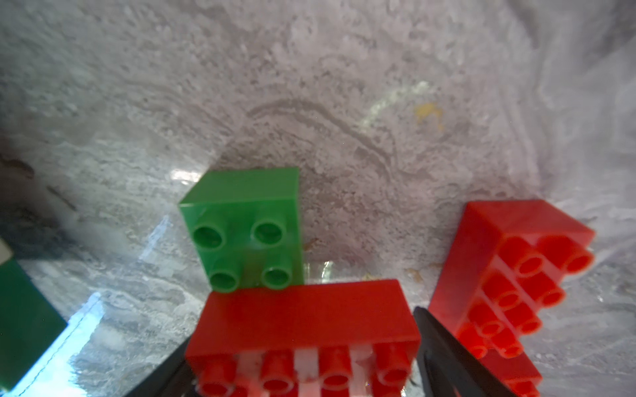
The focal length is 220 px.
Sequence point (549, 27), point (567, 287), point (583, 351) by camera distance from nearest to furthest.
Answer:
point (549, 27)
point (567, 287)
point (583, 351)

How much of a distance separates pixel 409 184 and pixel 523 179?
4.3cm

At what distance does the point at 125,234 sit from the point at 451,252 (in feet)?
0.437

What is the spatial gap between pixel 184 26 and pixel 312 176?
0.169 ft

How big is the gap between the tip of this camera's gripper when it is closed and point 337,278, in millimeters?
19

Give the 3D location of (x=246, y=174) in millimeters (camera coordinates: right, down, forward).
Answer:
(-23, -6, 73)

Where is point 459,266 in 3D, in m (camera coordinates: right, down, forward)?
(0.058, 0.028, 0.092)

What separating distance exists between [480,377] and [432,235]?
0.045m

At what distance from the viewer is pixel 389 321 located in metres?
0.068

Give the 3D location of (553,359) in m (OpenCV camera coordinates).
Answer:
(0.159, 0.104, 0.151)

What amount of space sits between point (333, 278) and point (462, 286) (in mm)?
53

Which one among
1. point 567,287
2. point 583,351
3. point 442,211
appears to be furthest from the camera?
point 583,351

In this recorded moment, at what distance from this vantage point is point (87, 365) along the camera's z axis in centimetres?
12.8

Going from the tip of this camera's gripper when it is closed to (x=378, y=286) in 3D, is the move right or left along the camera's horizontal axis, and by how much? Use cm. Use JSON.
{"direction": "right", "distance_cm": 2.0}

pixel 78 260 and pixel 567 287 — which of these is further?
pixel 567 287

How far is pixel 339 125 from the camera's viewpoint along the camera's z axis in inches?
2.78

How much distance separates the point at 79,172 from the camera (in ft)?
0.242

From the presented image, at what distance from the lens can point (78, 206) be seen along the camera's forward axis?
8.0 cm

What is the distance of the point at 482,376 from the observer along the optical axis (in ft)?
0.200

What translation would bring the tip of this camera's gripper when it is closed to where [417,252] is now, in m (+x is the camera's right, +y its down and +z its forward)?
(0.043, -0.027, 0.003)

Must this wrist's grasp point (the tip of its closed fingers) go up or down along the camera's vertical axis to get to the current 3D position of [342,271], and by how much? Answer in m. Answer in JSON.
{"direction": "up", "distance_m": 0.018}

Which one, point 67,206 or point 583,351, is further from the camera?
point 583,351

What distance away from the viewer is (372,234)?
0.092 meters

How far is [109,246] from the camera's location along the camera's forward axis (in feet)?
0.291

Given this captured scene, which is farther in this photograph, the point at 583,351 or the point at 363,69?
the point at 583,351

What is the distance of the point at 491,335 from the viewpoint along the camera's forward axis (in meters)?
0.088

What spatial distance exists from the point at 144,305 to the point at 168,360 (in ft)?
0.180
